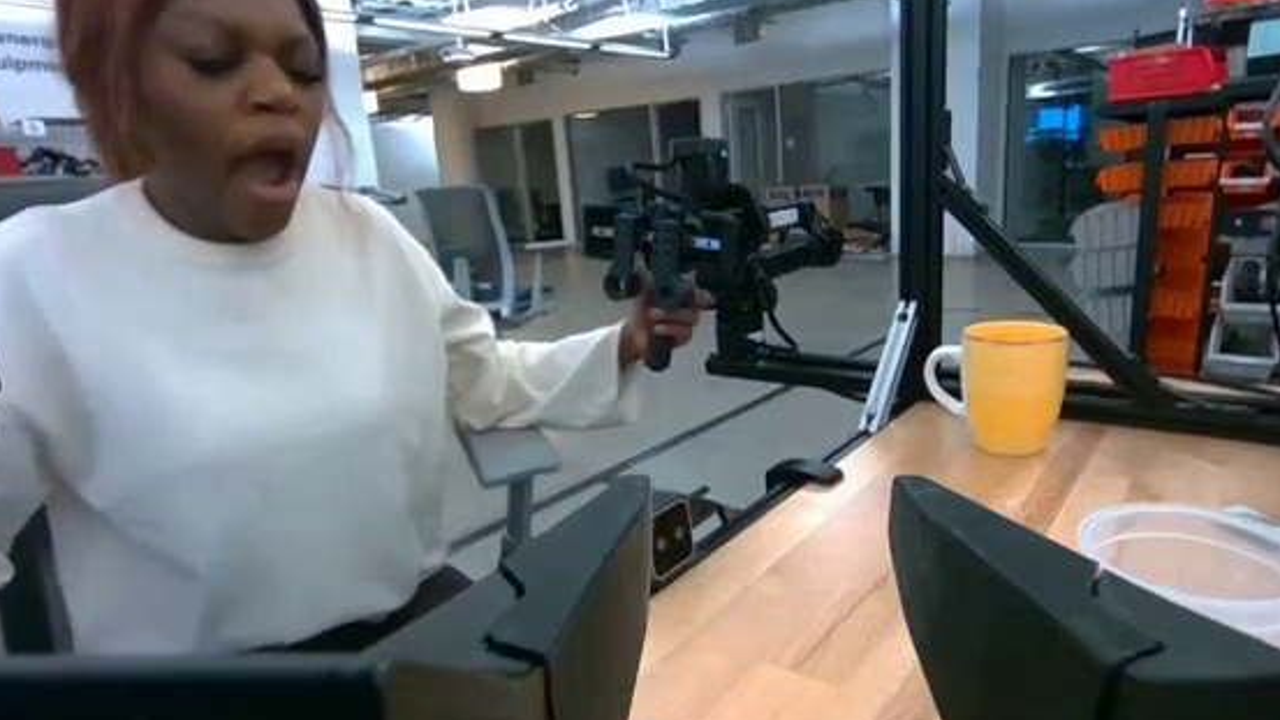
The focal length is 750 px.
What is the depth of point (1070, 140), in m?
4.673
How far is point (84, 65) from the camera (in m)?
0.480
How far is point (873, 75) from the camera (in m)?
5.063
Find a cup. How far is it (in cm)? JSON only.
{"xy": [1012, 353], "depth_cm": 60.7}
